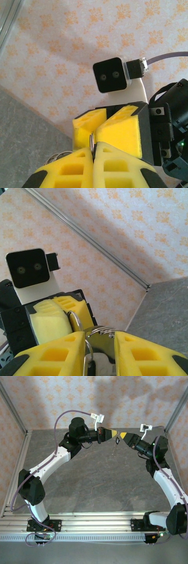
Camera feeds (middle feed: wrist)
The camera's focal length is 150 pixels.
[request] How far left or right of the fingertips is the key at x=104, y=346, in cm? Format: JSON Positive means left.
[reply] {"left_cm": -0.3}
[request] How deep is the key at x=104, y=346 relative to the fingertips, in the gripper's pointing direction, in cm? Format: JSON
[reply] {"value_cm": 0.9}
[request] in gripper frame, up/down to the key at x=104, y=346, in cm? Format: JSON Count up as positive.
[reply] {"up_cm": -1.8}
